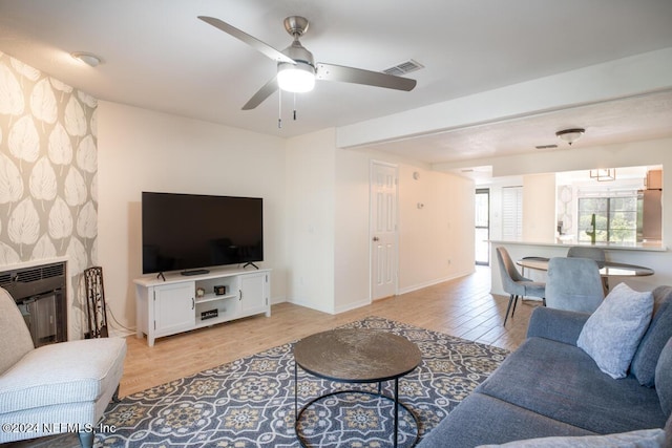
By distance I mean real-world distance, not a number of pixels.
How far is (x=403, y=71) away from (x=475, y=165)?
12.4 feet

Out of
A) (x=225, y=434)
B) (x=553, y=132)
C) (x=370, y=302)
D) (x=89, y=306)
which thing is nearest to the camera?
(x=225, y=434)

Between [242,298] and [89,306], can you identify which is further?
[242,298]

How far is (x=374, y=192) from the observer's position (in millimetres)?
5184

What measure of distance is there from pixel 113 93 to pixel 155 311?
2.20 metres

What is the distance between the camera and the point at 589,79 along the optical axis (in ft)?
8.82

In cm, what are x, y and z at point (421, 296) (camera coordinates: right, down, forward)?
(143, 121, 561)

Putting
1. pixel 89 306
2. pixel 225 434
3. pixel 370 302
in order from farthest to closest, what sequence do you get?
pixel 370 302 > pixel 89 306 > pixel 225 434

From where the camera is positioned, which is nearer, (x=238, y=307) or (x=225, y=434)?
(x=225, y=434)

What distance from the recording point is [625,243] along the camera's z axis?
481 cm

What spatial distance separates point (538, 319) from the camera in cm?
235

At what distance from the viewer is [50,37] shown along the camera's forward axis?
227cm

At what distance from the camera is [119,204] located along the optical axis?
364 centimetres

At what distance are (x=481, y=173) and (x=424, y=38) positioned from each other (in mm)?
5449

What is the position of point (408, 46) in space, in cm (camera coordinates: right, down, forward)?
(52, -127, 240)

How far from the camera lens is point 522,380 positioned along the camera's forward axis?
1.70 meters

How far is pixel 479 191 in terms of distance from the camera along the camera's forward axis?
9.45 metres

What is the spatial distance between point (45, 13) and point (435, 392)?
3552 millimetres

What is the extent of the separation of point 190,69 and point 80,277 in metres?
2.32

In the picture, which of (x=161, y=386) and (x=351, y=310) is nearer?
(x=161, y=386)

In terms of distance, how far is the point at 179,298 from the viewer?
3596 millimetres

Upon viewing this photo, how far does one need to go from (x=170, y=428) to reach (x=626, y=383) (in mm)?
2530

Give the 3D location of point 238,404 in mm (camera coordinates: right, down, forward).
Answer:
(-674, 1254, 2322)
